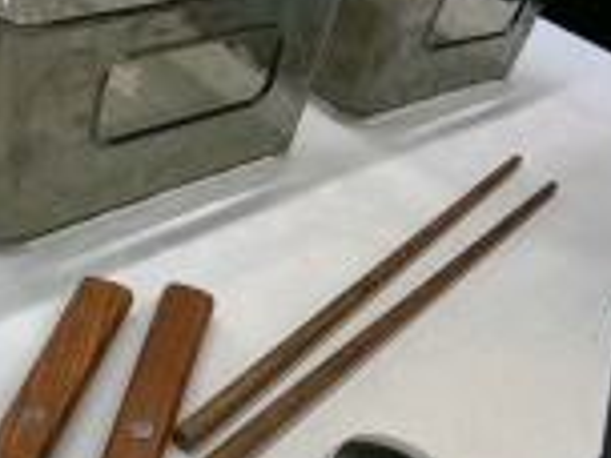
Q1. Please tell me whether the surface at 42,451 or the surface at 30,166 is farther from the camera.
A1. the surface at 30,166

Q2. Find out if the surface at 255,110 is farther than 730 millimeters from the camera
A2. no

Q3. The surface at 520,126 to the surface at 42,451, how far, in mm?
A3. 325 millimeters

